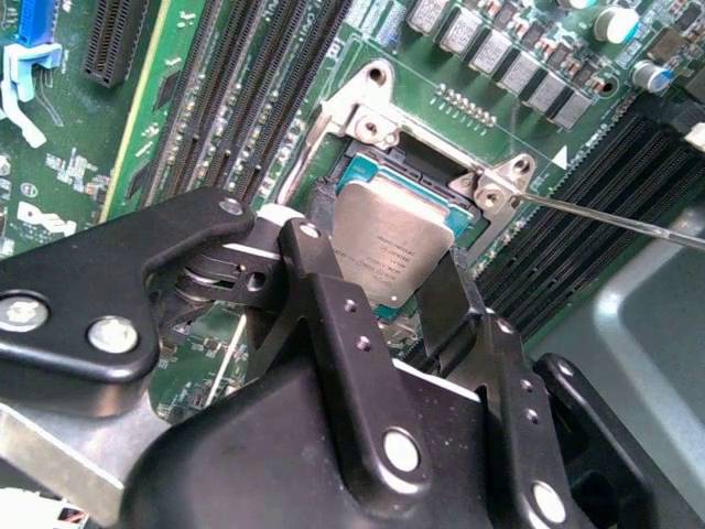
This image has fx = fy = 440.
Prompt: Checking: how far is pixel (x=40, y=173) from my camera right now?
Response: Around 14.1 cm.

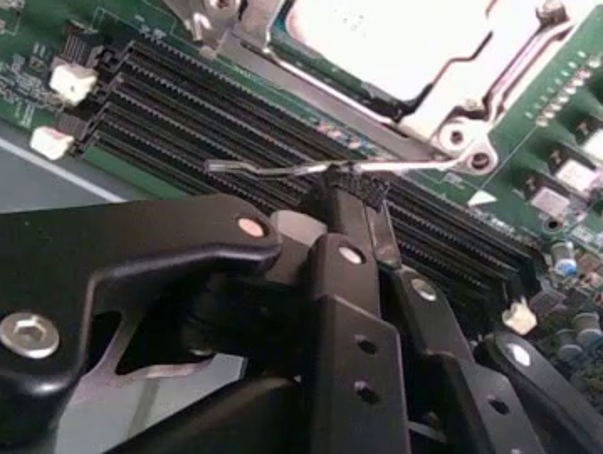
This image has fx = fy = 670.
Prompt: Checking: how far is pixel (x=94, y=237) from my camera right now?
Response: Around 9.2 cm.

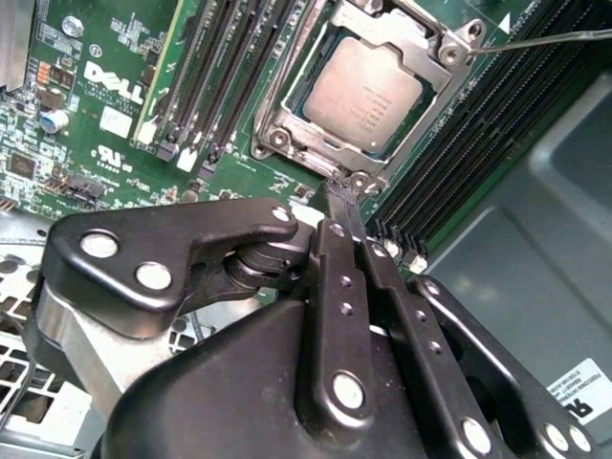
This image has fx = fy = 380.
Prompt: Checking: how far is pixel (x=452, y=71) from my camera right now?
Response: Around 16.7 cm.

